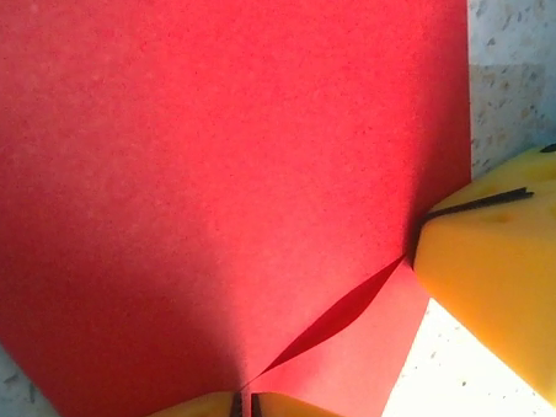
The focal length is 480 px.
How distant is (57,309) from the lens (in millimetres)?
63

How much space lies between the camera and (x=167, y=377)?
0.256ft

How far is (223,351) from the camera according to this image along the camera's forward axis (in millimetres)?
84

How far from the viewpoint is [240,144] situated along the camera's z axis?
0.242ft

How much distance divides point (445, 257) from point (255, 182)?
0.05 meters

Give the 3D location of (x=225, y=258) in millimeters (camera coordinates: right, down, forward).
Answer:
(-9, 8, 78)

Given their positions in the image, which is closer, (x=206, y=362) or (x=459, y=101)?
(x=206, y=362)

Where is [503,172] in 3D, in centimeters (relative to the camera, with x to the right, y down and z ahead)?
(5.1, -0.8, 11.3)

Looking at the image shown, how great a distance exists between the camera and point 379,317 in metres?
0.11

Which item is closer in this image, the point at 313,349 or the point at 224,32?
the point at 224,32

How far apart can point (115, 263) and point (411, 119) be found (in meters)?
0.06

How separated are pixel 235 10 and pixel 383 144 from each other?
0.04 metres

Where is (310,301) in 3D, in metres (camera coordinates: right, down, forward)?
(0.006, 0.018, 0.094)

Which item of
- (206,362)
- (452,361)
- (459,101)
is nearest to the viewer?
(206,362)

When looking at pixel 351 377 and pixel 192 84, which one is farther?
pixel 351 377

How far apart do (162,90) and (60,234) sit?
23mm

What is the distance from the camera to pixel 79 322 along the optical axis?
0.07 meters

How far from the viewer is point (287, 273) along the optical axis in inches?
3.47

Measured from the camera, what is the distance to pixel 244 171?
0.08 meters

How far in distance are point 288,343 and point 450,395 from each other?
0.08m

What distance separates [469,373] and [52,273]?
132 mm

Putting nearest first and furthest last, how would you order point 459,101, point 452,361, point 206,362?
point 206,362 < point 459,101 < point 452,361

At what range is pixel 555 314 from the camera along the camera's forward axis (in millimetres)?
84
